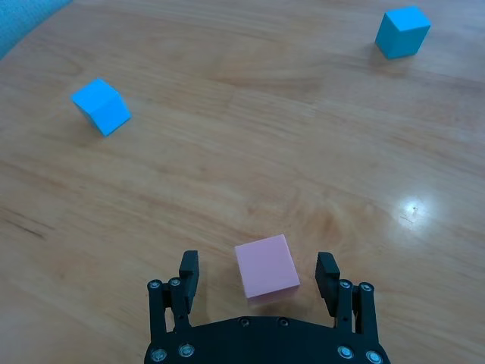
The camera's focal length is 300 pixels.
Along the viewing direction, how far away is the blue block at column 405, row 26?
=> 263 mm
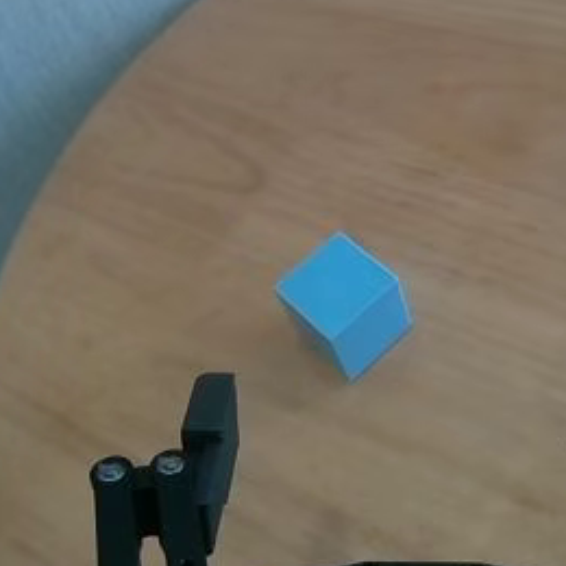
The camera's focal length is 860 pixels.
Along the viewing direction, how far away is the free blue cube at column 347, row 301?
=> 275 mm
